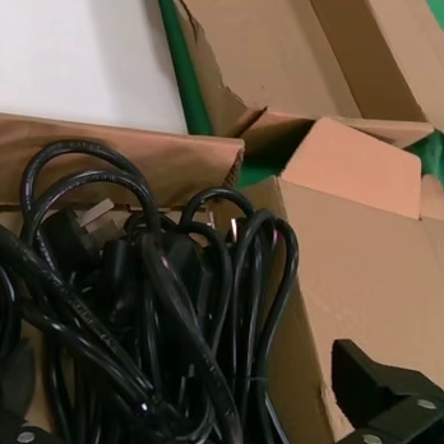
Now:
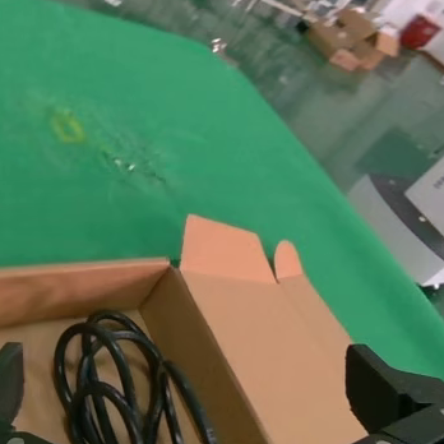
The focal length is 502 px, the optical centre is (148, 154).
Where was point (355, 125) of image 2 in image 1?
out of view
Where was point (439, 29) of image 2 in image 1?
out of view
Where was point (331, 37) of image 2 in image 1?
out of view
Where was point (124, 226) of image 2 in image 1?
out of view
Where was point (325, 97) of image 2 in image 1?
out of view
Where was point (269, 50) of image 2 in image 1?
out of view
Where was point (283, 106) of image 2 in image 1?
out of view
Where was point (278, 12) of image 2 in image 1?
out of view
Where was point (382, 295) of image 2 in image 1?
out of view
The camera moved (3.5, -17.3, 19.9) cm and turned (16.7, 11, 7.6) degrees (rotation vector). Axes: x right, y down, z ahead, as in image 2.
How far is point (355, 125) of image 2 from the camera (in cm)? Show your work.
In image 1: out of view, so can't triangulate
Depth by eye ≈ 361.8 cm
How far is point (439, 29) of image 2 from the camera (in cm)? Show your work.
In image 1: out of view, so can't triangulate
Depth by eye ≈ 631.0 cm
